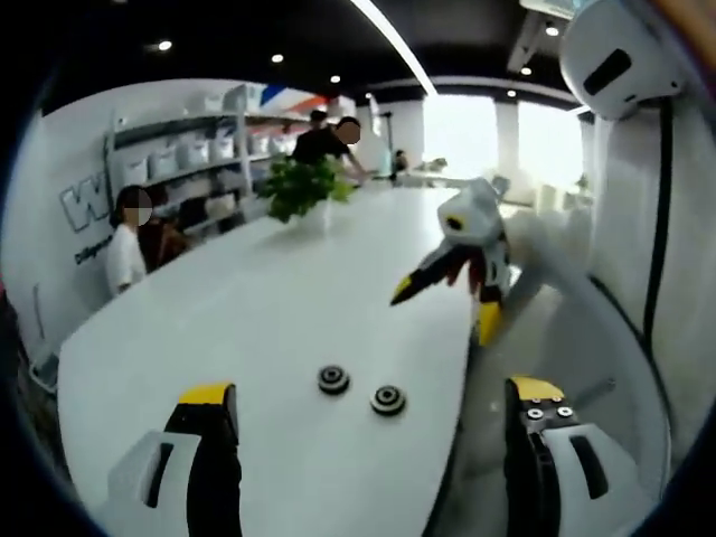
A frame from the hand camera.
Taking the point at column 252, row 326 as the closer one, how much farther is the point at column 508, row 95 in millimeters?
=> About 2723 millimeters.
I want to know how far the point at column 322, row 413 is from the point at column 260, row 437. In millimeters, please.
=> About 90 millimeters.
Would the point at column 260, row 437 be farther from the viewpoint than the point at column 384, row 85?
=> Nope.
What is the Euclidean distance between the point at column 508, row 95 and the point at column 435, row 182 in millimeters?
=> About 3146 millimeters.
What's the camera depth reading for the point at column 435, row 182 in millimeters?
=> About 2876 millimeters.
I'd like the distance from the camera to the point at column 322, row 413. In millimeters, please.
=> About 259 millimeters.
